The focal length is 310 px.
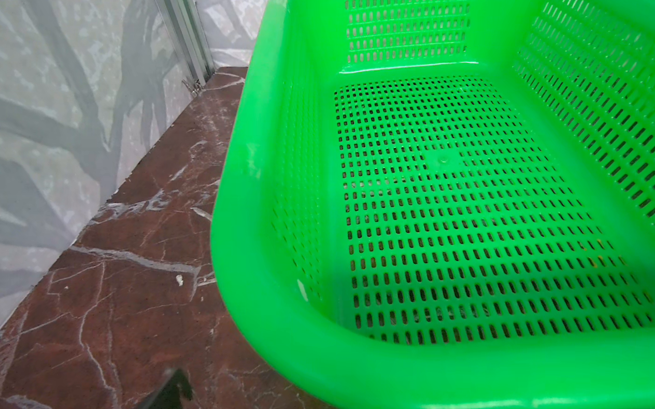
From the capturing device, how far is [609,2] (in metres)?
0.227

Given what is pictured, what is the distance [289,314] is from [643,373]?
0.266 ft

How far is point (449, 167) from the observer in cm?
25.1

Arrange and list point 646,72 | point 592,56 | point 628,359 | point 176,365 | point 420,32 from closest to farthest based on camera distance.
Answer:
point 628,359, point 176,365, point 646,72, point 592,56, point 420,32

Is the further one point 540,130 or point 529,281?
point 540,130

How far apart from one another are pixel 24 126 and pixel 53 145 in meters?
0.025

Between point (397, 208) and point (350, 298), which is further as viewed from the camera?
point (397, 208)

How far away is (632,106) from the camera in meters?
0.201

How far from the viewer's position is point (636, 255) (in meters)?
0.182

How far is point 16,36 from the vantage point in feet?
0.843

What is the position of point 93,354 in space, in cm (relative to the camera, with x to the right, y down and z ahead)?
(-13.4, 8.1, 18.0)

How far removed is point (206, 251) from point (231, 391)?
0.303 ft

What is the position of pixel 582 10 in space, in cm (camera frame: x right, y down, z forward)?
(20.0, -14.1, 24.9)

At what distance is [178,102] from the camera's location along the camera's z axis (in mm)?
435

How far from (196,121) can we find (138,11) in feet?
0.472

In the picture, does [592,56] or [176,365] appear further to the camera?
[592,56]

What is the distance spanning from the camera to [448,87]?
1.089 feet

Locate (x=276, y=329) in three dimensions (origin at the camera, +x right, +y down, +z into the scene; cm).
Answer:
(-1.3, 3.1, 8.1)

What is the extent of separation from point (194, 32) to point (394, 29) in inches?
9.89

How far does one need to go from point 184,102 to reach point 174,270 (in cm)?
30.4

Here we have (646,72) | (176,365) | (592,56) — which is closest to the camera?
(176,365)

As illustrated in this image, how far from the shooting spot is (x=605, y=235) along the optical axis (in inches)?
7.68

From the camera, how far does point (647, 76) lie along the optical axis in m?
0.195
